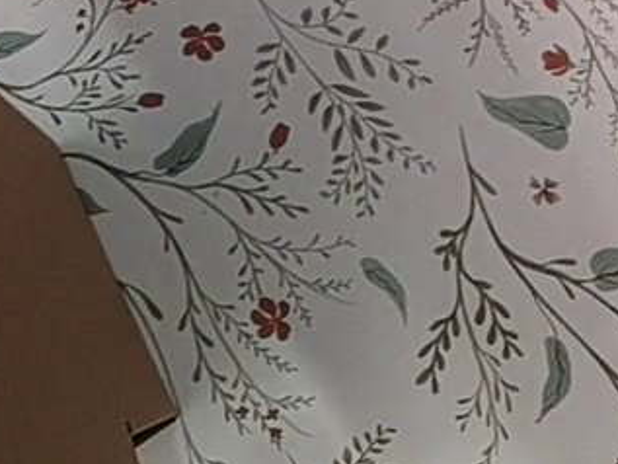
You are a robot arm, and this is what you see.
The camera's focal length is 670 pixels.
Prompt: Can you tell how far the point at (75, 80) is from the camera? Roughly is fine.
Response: 24 centimeters

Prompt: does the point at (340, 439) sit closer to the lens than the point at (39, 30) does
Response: Yes

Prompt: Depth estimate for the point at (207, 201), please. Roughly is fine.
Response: 23 centimeters

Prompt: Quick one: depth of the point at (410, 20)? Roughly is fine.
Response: 23 centimeters

